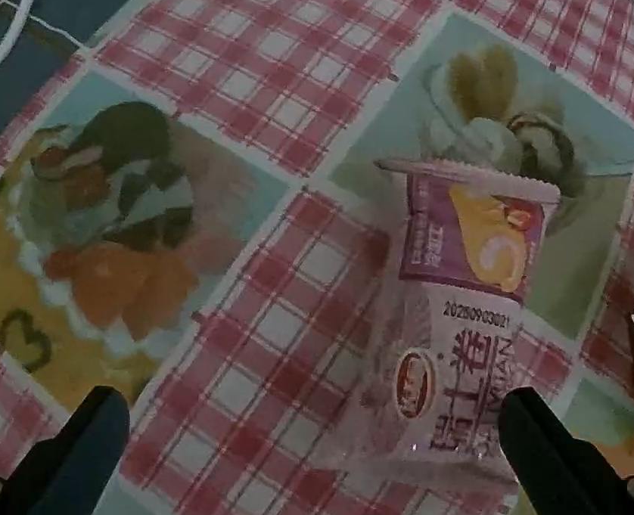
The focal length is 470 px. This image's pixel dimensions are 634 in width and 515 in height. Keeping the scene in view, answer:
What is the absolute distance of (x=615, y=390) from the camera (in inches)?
5.92

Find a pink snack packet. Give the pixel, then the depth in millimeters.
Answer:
(457, 317), 119 millimeters

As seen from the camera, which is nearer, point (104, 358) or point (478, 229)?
point (478, 229)

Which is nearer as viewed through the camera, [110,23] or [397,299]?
[397,299]

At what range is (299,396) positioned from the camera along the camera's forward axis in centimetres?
14.8

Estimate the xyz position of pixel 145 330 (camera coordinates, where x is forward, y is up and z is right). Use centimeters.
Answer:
(15.2, -2.5, -5.9)

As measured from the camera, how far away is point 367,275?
16.0cm

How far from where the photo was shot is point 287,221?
0.165 m

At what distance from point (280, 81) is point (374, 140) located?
0.154 ft

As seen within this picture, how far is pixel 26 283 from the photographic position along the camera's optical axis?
6.08 inches

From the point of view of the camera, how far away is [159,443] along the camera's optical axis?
5.55 inches

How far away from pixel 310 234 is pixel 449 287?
0.059 meters

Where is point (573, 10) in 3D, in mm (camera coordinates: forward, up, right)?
(207, 141, 146)

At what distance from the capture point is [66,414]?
142 mm

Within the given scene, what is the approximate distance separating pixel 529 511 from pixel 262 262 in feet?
0.438

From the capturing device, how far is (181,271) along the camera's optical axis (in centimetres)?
15.9

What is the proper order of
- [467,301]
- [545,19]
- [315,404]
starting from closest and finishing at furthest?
1. [467,301]
2. [315,404]
3. [545,19]

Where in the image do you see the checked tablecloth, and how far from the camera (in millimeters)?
[253,45], 188 millimeters

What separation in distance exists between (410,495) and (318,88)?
0.158 metres
